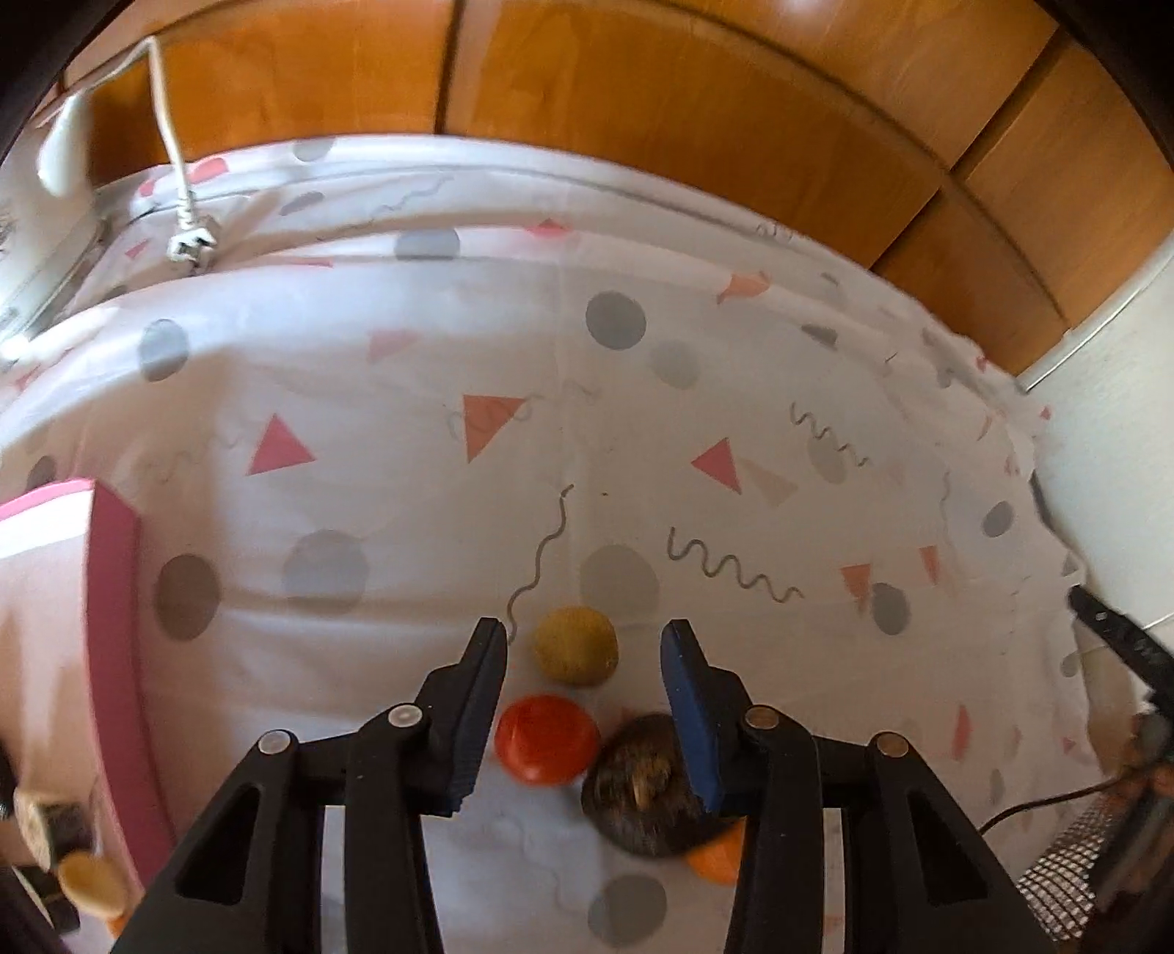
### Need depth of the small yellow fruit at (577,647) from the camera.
The camera is 12cm from the small yellow fruit at (577,647).

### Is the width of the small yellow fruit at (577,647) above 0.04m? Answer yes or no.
no

